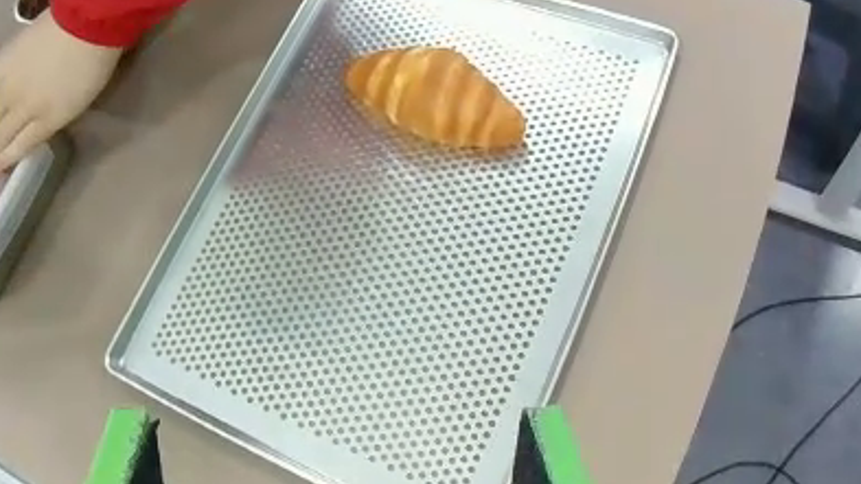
Is the statement that the croissant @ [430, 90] outsizes the large perforated metal tray @ [362, 298] in real life untrue?
Answer: yes
Which one is the better candidate to cover up the other by being placed over it, the large perforated metal tray @ [362, 298] or the croissant?
Answer: the large perforated metal tray
